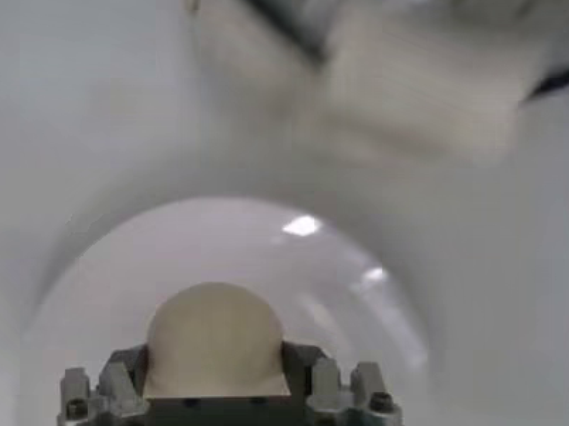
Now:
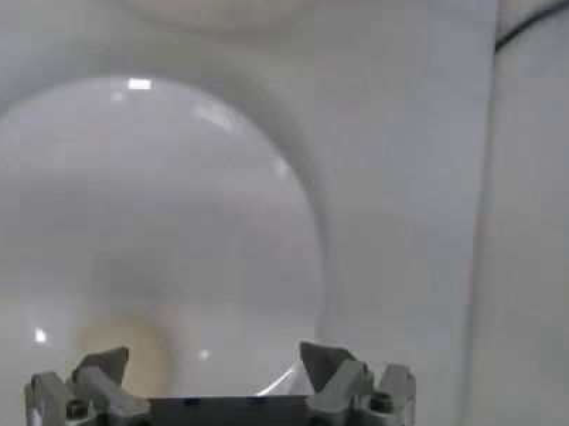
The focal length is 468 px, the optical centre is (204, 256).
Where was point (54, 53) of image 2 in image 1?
[173, 159]
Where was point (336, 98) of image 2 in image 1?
[463, 231]
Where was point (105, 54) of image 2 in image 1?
[224, 165]
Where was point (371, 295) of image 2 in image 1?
out of view
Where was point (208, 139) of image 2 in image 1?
[321, 266]
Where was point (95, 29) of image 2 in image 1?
[217, 138]
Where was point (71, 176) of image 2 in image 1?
[174, 289]
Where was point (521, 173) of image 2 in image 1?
out of view
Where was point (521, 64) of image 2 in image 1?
out of view
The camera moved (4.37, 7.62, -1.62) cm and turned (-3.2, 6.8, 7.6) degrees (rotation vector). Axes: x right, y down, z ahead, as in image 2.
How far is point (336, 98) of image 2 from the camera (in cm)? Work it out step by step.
Same point in image 1: (463, 231)
Lens distortion: small
Without the rotation = (463, 231) rotated by (3.2, -6.8, -7.6) degrees = (389, 178)
Disparity in y = 178 - 98 = 80 px
Pixels from centre = 178 - 256 = -78 px
Depth = (focal length * move down - pixels from centre * move ahead) / disparity = (468 * 7.62 - (-78) * (-1.62)) / 80 = (3566.16 - 126.36) / 80 = 3439.8 / 80 = 43.0 cm
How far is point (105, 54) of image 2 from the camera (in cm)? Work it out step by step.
Same point in image 1: (224, 165)
Lens distortion: small
Without the rotation = (224, 165) rotated by (3.2, -6.8, -7.6) degrees = (154, 139)
Disparity in y = 139 - 54 = 85 px
Pixels from centre = 139 - 256 = -117 px
Depth = (focal length * move down - pixels from centre * move ahead) / disparity = (468 * 7.62 - (-117) * (-1.62)) / 85 = (3566.16 - 189.54) / 85 = 3376.62 / 85 = 39.7 cm
